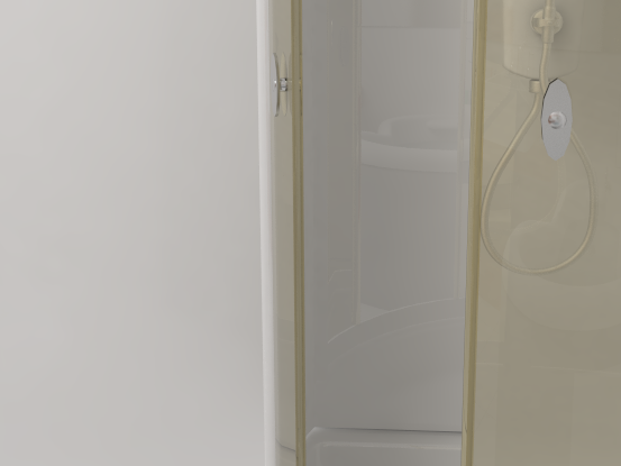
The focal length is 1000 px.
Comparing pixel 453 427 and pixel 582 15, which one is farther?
pixel 453 427

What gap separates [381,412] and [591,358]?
1066mm

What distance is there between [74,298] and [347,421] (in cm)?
72

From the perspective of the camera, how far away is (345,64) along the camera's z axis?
2.20 metres

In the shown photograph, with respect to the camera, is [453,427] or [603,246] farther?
[453,427]

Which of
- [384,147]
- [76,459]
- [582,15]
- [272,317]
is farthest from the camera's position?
[76,459]

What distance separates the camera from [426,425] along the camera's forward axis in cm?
239

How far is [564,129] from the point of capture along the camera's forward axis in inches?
51.2

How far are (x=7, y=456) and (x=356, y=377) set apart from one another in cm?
91

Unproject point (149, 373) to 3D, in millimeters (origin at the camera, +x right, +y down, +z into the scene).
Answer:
(-386, 340, 2478)

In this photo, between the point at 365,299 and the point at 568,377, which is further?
the point at 365,299

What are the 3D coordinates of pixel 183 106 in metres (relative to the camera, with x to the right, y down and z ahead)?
(-0.29, -0.29, 2.30)

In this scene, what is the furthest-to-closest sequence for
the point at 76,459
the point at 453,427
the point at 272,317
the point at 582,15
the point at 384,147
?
the point at 76,459, the point at 453,427, the point at 384,147, the point at 272,317, the point at 582,15

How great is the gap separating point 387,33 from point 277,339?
73 cm

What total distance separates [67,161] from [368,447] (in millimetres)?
968

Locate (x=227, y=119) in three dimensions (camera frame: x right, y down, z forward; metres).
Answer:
(-0.19, -0.26, 2.29)

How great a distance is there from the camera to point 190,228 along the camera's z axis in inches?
93.4

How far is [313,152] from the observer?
226 centimetres

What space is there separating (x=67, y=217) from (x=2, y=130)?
0.25m

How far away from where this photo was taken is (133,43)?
2.28 meters

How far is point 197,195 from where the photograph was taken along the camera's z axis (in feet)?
7.71

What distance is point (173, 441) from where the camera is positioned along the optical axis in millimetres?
2516

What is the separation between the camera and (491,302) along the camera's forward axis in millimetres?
1415
